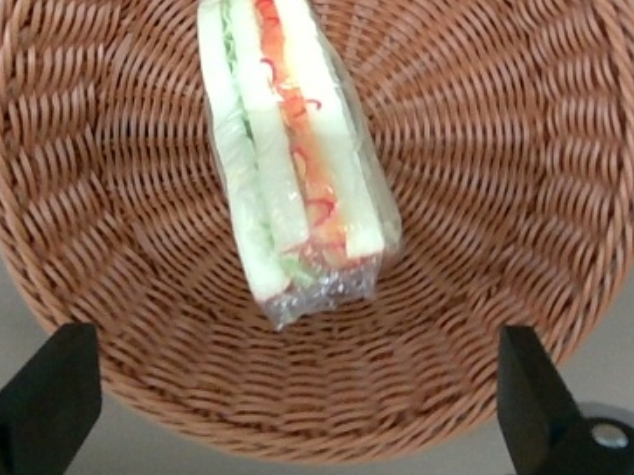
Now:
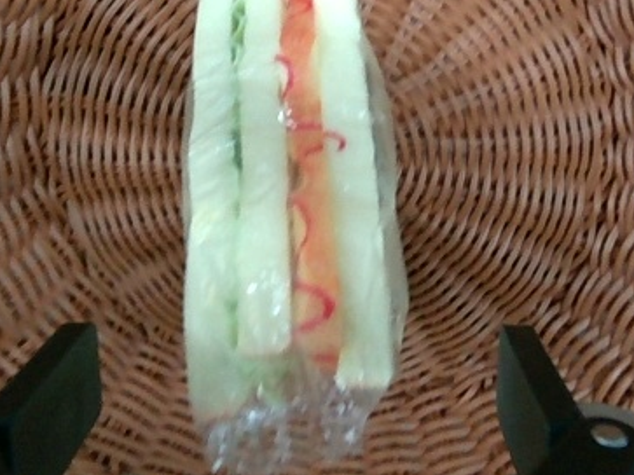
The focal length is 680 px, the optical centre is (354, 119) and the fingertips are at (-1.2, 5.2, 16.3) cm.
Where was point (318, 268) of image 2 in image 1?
[319, 186]
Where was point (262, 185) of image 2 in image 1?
[268, 141]
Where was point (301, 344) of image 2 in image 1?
[317, 234]
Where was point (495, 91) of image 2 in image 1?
[434, 56]
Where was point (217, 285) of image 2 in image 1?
[253, 214]
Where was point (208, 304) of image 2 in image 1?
[250, 227]
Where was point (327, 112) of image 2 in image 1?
[304, 87]
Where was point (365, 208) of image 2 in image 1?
[343, 140]
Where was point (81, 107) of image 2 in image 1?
[127, 146]
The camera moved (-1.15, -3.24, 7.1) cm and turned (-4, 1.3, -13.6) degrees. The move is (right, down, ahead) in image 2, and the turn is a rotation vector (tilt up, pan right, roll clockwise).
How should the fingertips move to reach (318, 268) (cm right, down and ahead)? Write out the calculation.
Match in image 1: (319, 186)
Lens distortion: small
Without the rotation = (319, 186) rotated by (4, -1.3, 13.6) degrees = (295, 127)
Shift in y = 127 - 268 = -141 px
Pixels from centre = 127 - 119 = 8 px
Depth = (focal length × move down - pixels from centre × move ahead) / shift = (680 × (-3.24) - 8 × 7.1) / (-141) = (-2203.2 - 56.8) / (-141) = -2260 / (-141) = 16.0 cm
Right of the camera = (x - centre x) × depth / focal length = (318 - 354) × 16.0 / 680 = -0.8 cm
Down from the camera = (y - centre y) × depth / focal length = (268 - 119) × 16.0 / 680 = 3.5 cm
From the fingertips = (right, down, depth) - fingertips = (-0.8, 3.5, 16.0) - (-1.2, 5.2, 16.3) = (0.4, -1.7, -0.3) cm
Would closing now pinch that exact spot? maybe
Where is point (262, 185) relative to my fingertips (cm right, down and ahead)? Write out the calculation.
Match in image 1: (268, 141)
Lens distortion: small
Without the rotation = (268, 141) rotated by (4, -1.3, 13.6) degrees = (255, 71)
Shift in y = 71 - 185 = -114 px
Pixels from centre = 71 - 119 = -48 px
Depth = (focal length × move down - pixels from centre × move ahead) / shift = (680 × (-3.24) - (-48) × 7.1) / (-114) = (-2203.2 - (-340.8)) / (-114) = -1862.4 / (-114) = 16.3 cm
Right of the camera = (x - centre x) × depth / focal length = (262 - 354) × 16.3 / 680 = -2.2 cm
Down from the camera = (y - centre y) × depth / focal length = (185 - 119) × 16.3 / 680 = 1.6 cm
From the fingertips = (right, down, depth) - fingertips = (-2.2, 1.6, 16.3) - (-1.2, 5.2, 16.3) = (-1.0, -3.6, 0.0) cm
Would closing now pinch that exact spot? no
